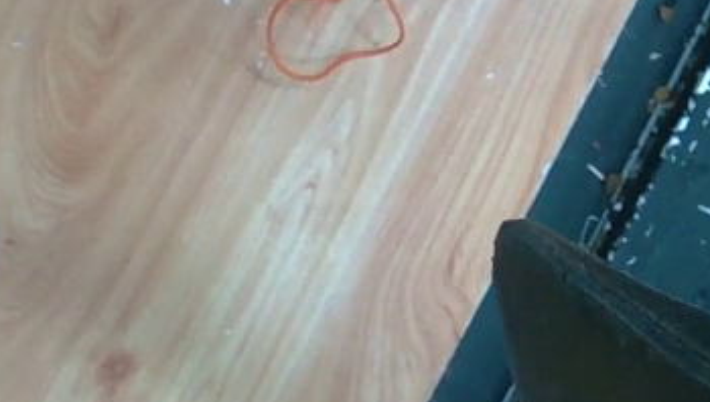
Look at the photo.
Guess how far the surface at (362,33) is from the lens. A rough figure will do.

~322mm

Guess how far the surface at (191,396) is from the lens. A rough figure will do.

~334mm

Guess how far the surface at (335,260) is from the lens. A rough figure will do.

~336mm

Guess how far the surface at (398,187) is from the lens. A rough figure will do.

~336mm

